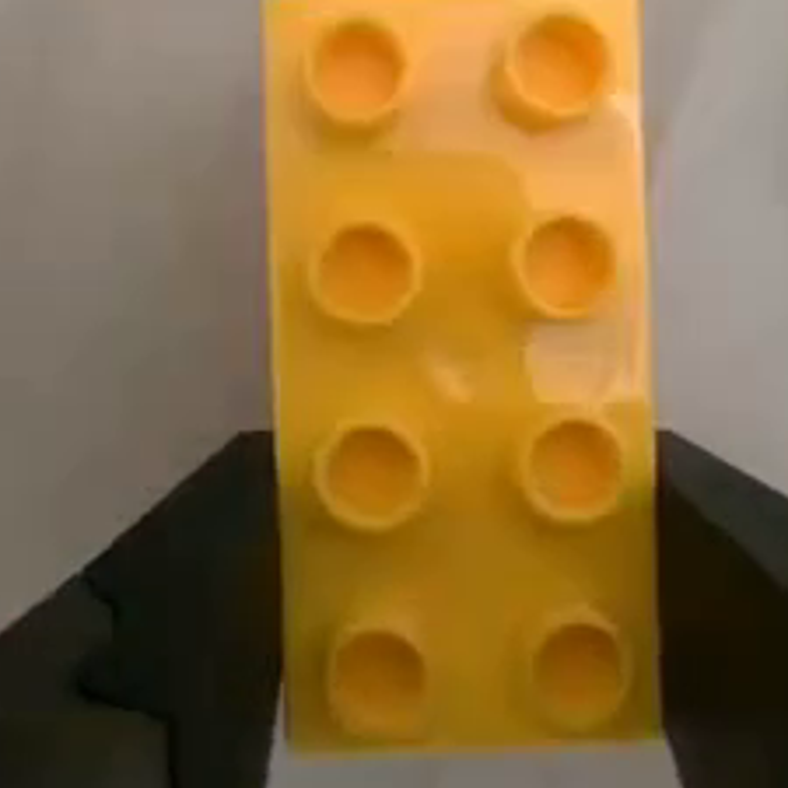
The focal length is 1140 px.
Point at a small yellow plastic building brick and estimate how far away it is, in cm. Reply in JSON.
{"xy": [457, 211], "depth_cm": 9.4}
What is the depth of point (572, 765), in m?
0.121
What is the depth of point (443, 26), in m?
0.094
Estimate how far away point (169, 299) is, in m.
0.127
